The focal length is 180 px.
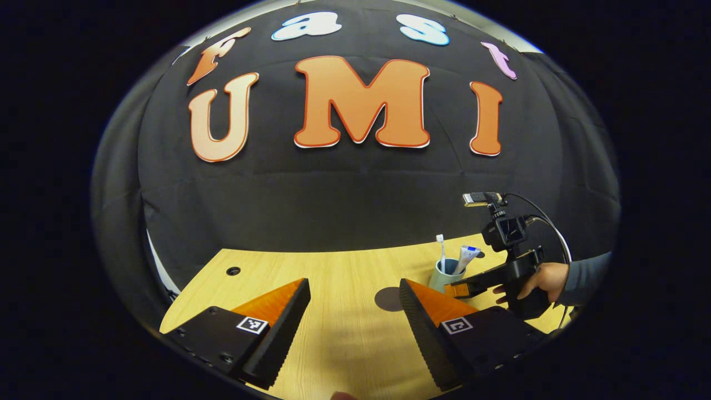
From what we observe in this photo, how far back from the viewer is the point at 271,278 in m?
0.453

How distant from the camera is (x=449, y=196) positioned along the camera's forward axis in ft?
1.862

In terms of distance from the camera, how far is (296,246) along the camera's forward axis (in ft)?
1.974

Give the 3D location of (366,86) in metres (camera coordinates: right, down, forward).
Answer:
(0.031, -0.349, 0.375)

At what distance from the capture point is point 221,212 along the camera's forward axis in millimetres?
506

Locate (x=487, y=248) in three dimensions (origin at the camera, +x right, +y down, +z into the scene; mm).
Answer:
(577, 220, 589)

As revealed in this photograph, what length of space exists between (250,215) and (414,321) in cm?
58.4

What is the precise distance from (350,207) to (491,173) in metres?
0.564

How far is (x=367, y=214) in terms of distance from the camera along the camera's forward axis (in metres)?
0.568

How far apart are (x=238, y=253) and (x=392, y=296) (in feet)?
1.892

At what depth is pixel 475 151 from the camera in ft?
1.609

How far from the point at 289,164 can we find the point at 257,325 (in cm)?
46.6

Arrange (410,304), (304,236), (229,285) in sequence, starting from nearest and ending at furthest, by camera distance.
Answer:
(410,304), (229,285), (304,236)

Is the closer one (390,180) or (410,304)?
(410,304)

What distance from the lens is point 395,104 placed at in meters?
0.405

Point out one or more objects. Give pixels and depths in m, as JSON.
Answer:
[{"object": "cup", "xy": [446, 276], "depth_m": 0.354}]

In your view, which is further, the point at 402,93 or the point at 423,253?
the point at 423,253

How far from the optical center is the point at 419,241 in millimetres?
655
